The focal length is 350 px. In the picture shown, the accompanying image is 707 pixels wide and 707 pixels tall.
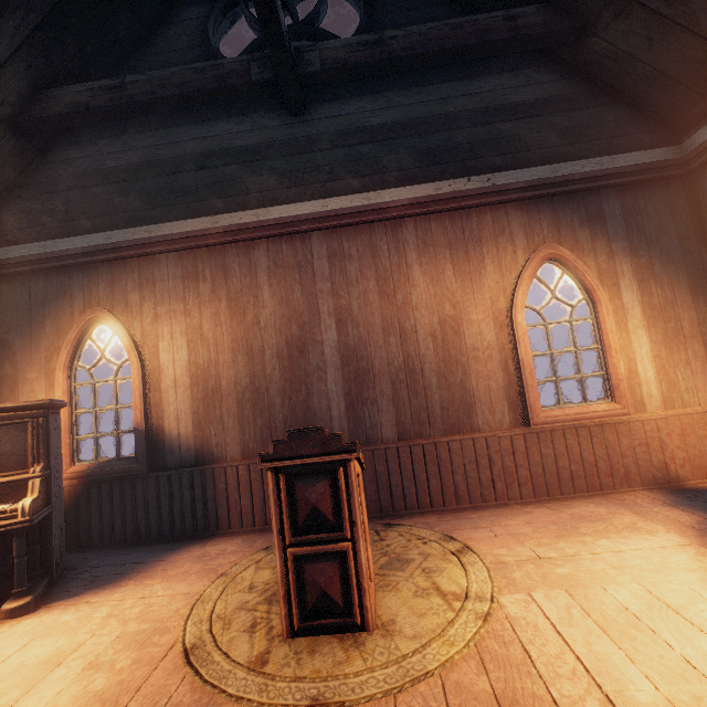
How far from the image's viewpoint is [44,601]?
10.6ft

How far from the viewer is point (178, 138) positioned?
5.08 meters

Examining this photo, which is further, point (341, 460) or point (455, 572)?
point (455, 572)

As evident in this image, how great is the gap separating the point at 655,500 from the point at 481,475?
5.80 feet

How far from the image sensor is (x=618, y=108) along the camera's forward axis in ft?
15.5

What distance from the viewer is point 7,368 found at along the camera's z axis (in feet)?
15.9

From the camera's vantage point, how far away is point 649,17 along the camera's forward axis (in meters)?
3.86

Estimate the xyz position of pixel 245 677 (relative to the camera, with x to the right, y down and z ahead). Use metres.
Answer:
(-0.61, 1.85, 2.01)

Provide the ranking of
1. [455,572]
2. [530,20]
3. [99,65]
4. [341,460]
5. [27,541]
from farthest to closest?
[99,65]
[530,20]
[27,541]
[455,572]
[341,460]

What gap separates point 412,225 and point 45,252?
16.6ft

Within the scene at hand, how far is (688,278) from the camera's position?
4398 mm

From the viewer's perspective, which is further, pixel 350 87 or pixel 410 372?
pixel 350 87

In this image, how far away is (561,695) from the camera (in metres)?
1.68

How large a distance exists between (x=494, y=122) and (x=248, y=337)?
443 cm

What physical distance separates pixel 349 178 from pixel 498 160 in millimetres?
2016

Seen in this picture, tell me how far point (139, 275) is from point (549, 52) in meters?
6.34

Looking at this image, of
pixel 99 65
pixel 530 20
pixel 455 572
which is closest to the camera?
pixel 455 572

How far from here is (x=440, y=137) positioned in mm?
4836

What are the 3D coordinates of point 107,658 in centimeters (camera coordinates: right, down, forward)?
(-163, 202, 234)

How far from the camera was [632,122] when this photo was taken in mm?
4688

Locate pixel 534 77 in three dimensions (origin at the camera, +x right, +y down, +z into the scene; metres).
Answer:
(2.47, -3.77, 4.84)

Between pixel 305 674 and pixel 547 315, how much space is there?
183 ft

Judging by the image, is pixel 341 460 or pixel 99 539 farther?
pixel 99 539
